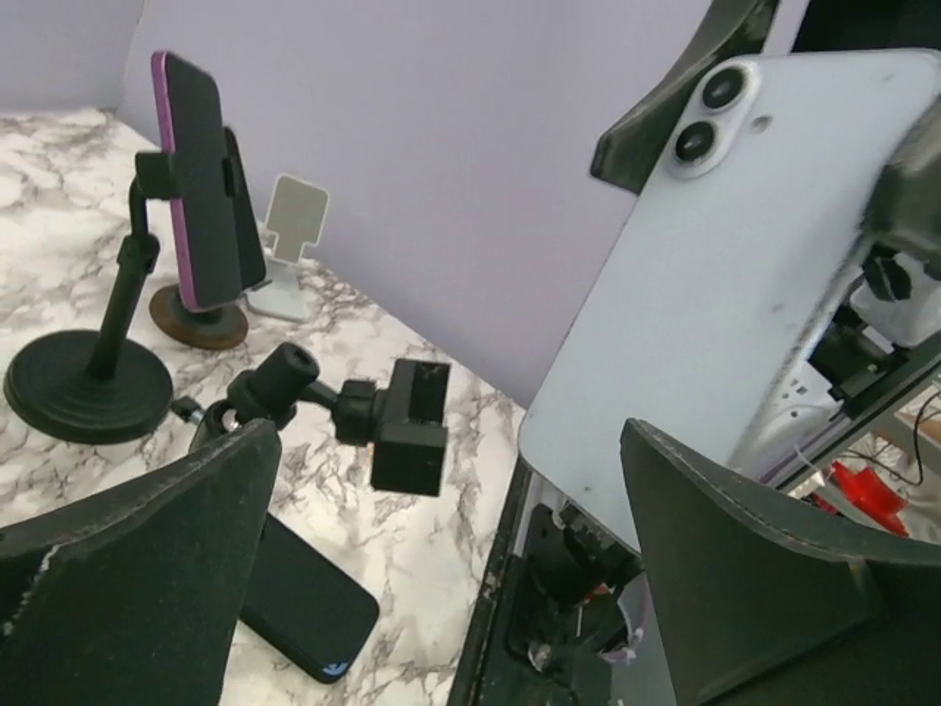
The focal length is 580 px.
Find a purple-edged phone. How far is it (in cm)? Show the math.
Location: (184, 88)
Edge pixels: (183, 59), (215, 307)
Apparent span = sqrt((215 - 183)**2 + (307 - 59)**2) = 250 px
True span ~ 14.5 cm
Depth = focal length * true span / apparent span = 580 * 14.5 / 250 = 33.6 cm
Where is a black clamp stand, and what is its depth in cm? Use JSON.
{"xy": [400, 418], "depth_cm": 20.2}
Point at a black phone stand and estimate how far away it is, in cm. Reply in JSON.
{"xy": [83, 386], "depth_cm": 43.1}
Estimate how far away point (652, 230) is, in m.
0.181
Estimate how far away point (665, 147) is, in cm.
18.7
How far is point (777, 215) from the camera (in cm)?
15.3
